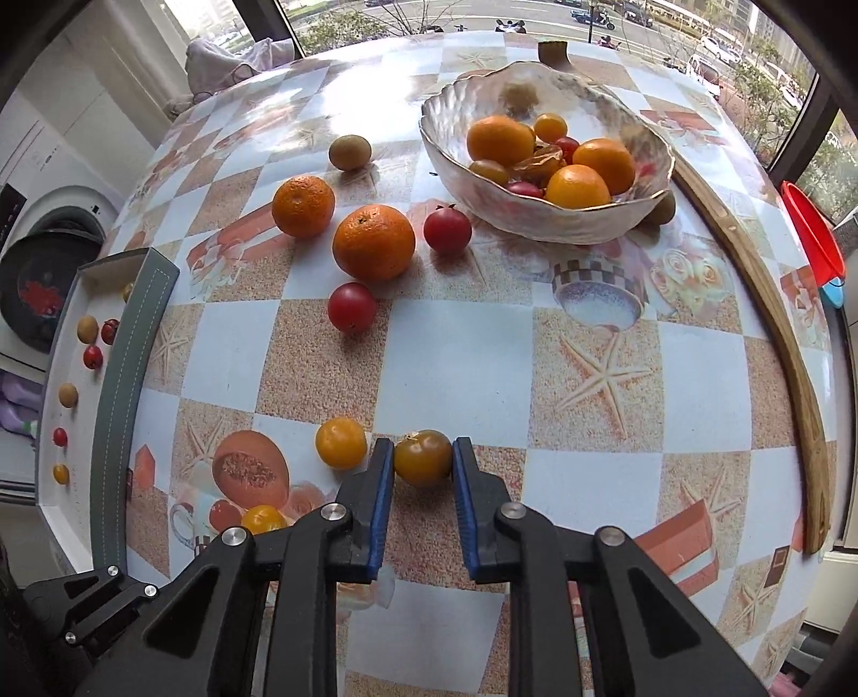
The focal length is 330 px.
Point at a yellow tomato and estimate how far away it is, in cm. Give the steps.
Pixel: (341, 439)
Endpoints: (337, 417), (344, 469)
Apparent size = √((344 − 337)² + (469 − 417)²) = 52 px
Actual size ≈ 2.1 cm
Depth = focal length × actual size ÷ apparent size = 330 × 2.1 ÷ 52 = 13.3 cm
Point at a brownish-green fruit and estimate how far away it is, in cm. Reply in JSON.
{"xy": [349, 151], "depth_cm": 17.1}
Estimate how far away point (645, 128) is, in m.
0.11
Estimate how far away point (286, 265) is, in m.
0.17
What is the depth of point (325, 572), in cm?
5.9
